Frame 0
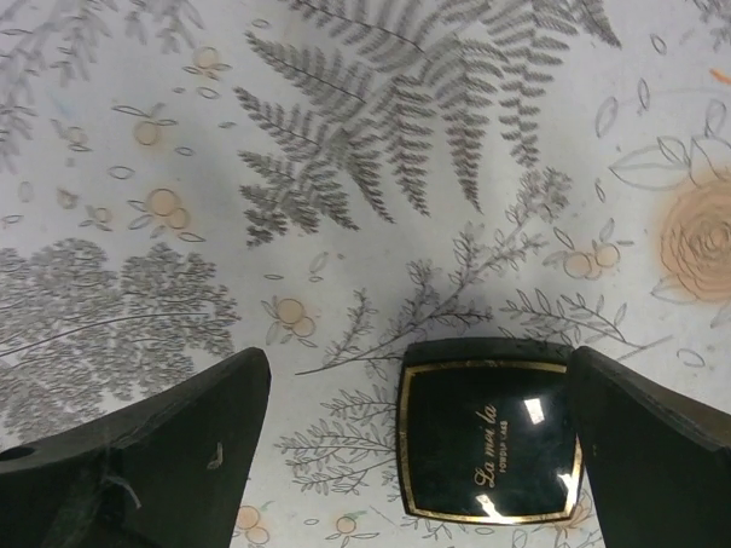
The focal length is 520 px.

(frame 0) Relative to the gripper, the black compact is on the right.
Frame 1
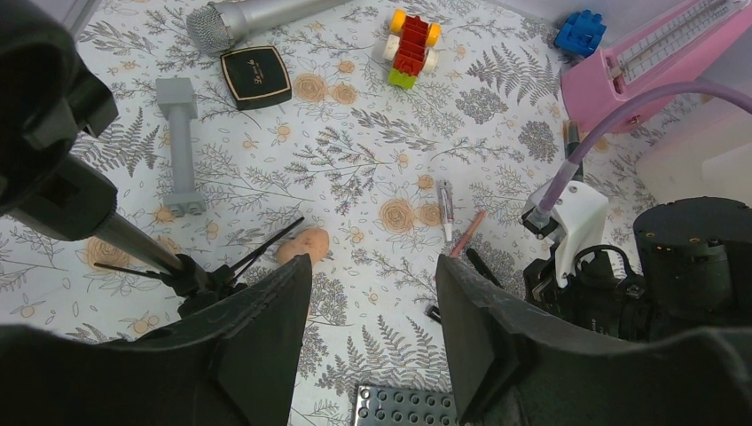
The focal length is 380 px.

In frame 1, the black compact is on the left.
